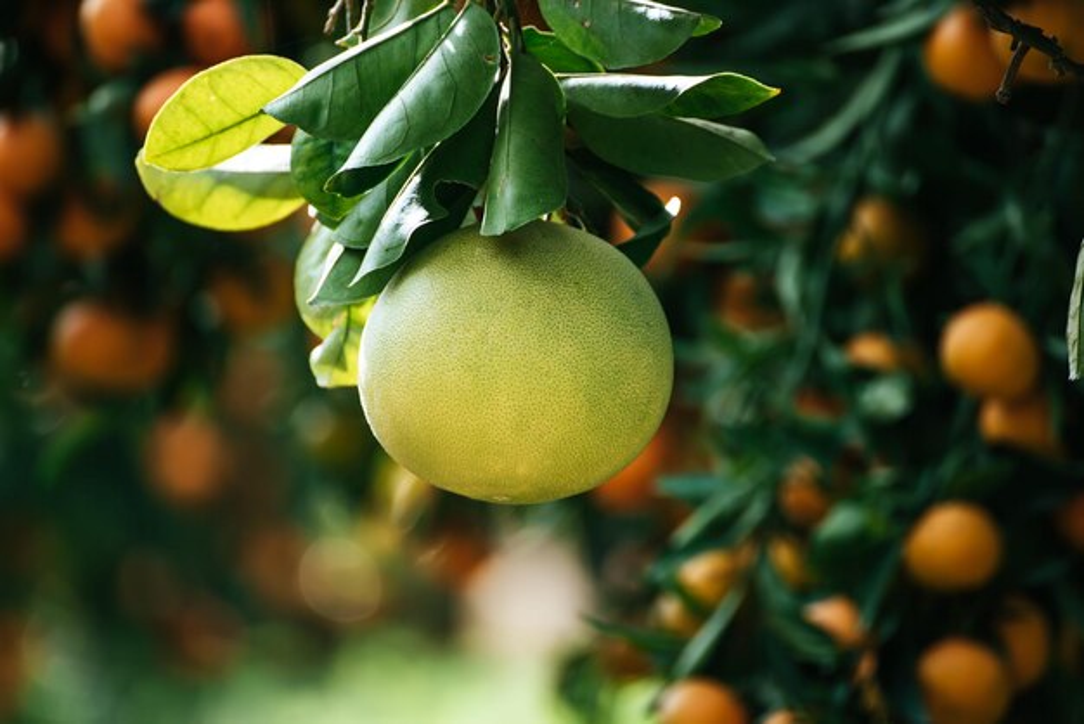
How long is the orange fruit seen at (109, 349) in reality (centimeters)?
Around 8.6 centimeters, longest side.

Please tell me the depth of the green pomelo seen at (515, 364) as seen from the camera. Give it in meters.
Depth: 0.828 meters.

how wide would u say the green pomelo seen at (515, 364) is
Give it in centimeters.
That'd be about 12.2 centimeters.

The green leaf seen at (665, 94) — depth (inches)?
It's about 33.1 inches away.

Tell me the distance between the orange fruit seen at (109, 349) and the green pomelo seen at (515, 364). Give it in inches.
About 28.7 inches.

